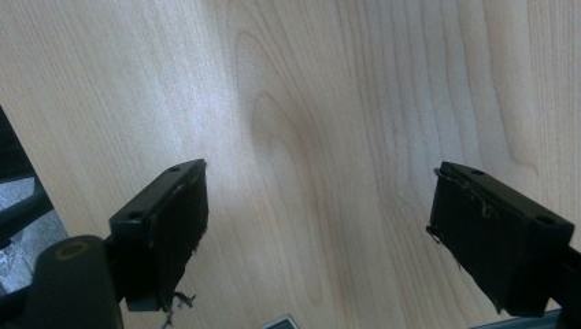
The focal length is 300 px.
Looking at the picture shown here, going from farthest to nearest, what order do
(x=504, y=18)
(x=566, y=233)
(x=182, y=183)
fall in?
(x=504, y=18)
(x=182, y=183)
(x=566, y=233)

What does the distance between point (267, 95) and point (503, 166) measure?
130mm

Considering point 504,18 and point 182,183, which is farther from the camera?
point 504,18

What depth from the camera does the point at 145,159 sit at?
0.507 feet

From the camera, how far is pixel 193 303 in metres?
0.177

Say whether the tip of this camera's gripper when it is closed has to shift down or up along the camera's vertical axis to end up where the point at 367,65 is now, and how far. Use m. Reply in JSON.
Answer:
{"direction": "up", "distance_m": 0.054}

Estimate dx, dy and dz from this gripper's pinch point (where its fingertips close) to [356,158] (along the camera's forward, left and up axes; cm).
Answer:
(4.3, -2.6, 1.0)

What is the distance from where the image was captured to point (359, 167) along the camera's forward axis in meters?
0.157

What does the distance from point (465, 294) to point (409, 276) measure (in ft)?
0.124

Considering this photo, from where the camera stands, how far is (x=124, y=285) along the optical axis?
0.219ft

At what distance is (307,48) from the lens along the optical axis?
14.2cm

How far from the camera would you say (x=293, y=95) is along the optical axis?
147 mm

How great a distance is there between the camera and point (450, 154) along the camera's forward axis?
156 millimetres

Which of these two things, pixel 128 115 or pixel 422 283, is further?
pixel 422 283

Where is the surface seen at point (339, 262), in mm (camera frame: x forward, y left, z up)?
(171, -28, -57)

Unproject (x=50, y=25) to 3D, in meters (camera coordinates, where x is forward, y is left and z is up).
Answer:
(0.138, 0.112, 0.065)

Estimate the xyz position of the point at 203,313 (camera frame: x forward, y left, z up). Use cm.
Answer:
(17.9, 5.2, -9.0)

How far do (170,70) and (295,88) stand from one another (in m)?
0.061

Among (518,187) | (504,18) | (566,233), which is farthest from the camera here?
(518,187)

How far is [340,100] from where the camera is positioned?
0.148 metres

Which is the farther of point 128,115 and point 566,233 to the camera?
point 128,115

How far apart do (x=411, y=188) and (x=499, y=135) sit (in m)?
0.052

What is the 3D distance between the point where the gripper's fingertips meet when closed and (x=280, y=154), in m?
0.046

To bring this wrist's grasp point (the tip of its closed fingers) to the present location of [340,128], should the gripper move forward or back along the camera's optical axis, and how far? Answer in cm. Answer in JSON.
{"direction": "forward", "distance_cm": 3.9}

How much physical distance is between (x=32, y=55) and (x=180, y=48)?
7.1 cm

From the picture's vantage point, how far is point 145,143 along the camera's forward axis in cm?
15.2

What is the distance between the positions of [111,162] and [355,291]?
154 millimetres
